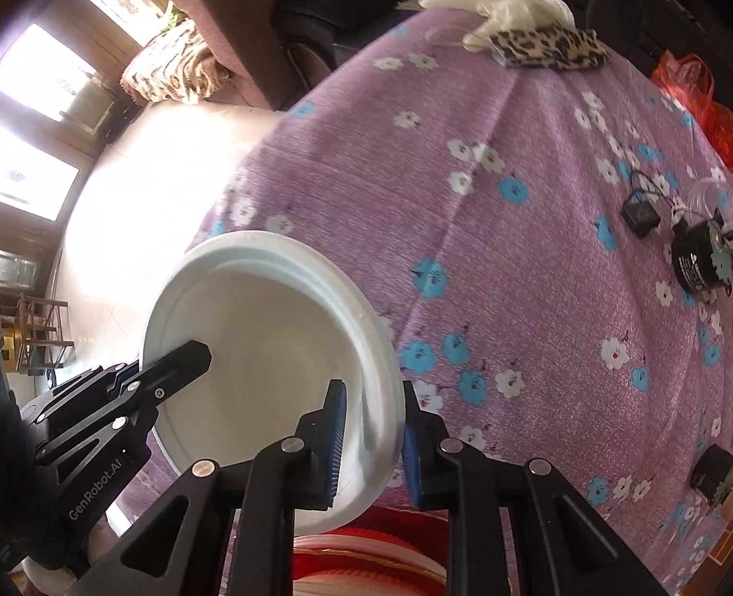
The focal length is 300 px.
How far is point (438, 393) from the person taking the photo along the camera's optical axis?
17.3 centimetres

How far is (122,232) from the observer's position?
1.271 m

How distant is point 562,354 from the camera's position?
0.159 metres

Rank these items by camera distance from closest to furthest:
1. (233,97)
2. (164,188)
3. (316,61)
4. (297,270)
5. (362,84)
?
(297,270) < (362,84) < (316,61) < (233,97) < (164,188)

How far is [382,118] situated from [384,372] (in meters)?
0.197

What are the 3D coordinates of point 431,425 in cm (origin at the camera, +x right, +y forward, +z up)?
(2.1, 8.6, -4.1)

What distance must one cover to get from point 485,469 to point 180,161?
1756mm

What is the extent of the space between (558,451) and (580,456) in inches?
0.85

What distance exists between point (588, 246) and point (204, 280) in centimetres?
24.0

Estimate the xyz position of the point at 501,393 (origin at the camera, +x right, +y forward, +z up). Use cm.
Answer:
(8.6, 16.6, -6.0)

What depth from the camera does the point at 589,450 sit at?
14.5cm

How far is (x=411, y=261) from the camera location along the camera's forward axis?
183mm

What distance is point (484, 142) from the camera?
186mm

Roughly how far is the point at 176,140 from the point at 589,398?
1.962m

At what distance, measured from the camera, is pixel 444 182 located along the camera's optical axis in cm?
18.7

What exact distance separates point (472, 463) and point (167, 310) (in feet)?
0.454

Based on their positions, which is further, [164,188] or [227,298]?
[164,188]

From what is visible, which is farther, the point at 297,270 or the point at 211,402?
the point at 211,402

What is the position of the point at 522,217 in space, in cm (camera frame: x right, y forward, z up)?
(10.7, 17.7, 5.7)

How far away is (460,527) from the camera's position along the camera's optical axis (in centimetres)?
4.6

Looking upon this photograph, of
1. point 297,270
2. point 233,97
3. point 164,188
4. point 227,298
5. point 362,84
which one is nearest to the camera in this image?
point 297,270

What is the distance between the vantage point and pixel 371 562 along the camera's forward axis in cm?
10.8
